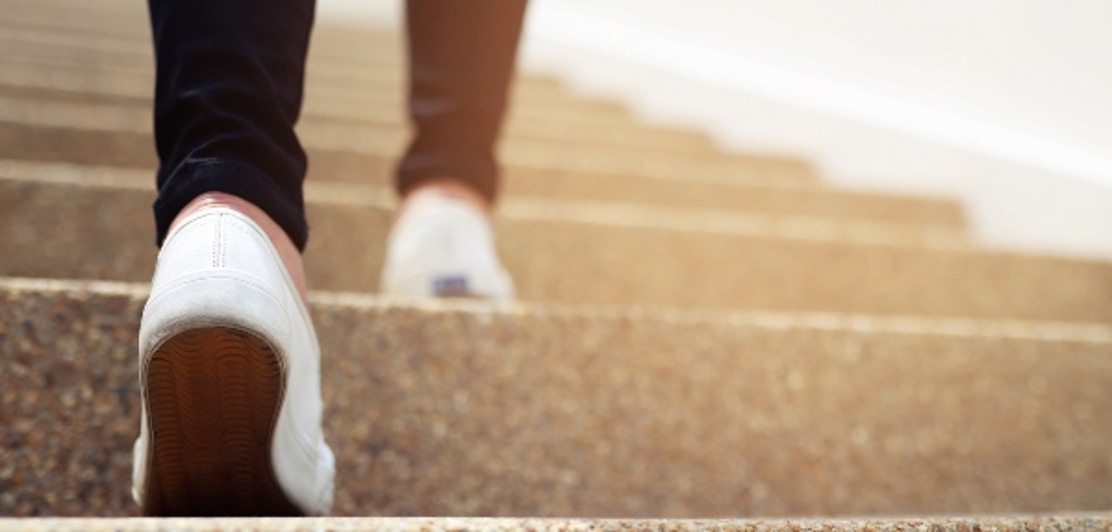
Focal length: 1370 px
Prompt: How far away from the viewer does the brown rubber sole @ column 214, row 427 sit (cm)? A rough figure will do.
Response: Looks like 70 cm.

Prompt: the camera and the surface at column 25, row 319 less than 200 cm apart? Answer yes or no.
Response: yes

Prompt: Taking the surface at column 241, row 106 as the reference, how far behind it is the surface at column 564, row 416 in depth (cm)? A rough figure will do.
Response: 24 cm farther.

